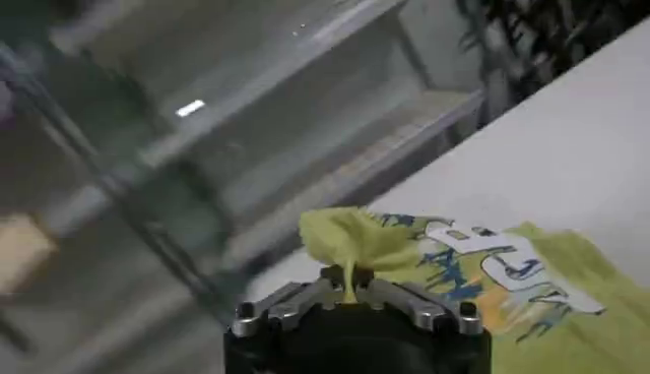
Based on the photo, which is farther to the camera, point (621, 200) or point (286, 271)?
point (286, 271)

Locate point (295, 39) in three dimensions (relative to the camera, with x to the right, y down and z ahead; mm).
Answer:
(-112, -549, 1208)

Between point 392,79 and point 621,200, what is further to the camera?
point 392,79

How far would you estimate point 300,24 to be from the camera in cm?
119.9

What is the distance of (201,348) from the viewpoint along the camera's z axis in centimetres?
140.5

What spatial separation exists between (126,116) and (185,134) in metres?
0.38

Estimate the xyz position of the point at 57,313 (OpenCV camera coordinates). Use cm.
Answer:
(-106.1, 48.2, 131.4)

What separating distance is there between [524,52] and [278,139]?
0.86 metres

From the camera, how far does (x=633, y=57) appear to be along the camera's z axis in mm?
531

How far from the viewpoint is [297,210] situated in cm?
100.8

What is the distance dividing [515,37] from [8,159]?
173.0 cm

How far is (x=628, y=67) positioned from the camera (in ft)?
1.69

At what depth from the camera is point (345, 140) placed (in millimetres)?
1311

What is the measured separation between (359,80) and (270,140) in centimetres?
40.2

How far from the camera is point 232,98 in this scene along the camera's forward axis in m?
0.87

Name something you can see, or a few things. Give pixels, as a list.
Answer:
- fabric (350, 266)

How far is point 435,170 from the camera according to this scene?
591 millimetres

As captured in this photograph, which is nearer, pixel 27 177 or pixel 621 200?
pixel 621 200
